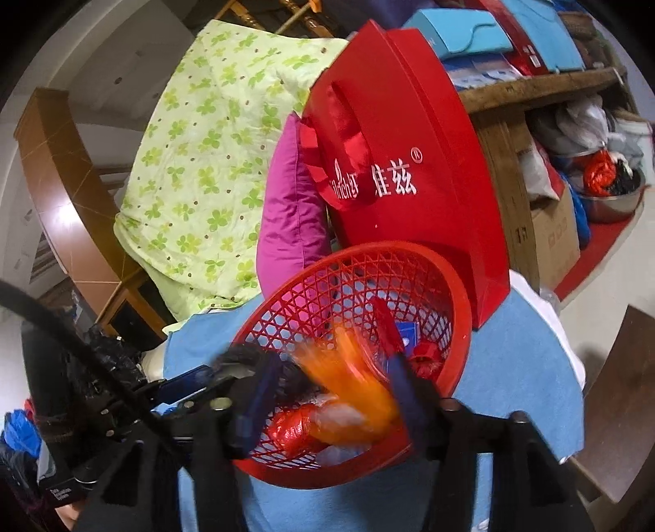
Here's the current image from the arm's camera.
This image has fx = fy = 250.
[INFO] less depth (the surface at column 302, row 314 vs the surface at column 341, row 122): The surface at column 341, row 122.
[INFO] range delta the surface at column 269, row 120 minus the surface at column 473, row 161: 454 millimeters.
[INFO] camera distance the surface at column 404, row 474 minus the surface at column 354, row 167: -61 millimeters.
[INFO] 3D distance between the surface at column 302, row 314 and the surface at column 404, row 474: 220 millimeters.
